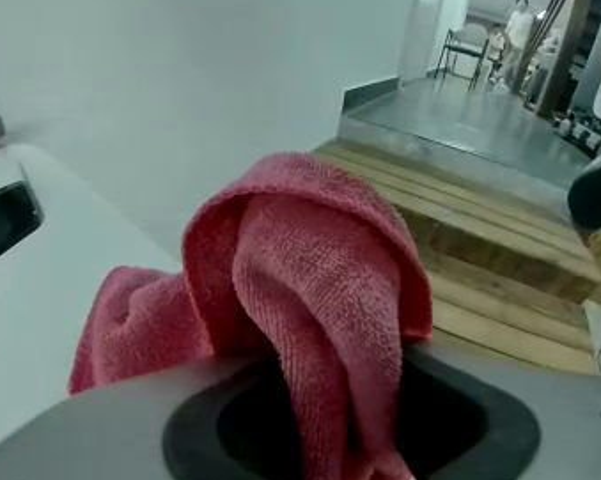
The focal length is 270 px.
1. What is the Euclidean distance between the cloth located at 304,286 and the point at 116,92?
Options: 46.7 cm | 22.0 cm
46.7 cm
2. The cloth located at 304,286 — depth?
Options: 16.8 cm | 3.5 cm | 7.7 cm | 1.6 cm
7.7 cm
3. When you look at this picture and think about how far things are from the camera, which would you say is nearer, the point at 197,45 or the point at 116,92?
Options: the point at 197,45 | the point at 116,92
the point at 116,92
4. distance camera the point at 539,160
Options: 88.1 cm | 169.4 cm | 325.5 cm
88.1 cm
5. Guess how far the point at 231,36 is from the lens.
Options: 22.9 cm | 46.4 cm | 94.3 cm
46.4 cm
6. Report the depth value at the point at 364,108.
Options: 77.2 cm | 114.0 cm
114.0 cm
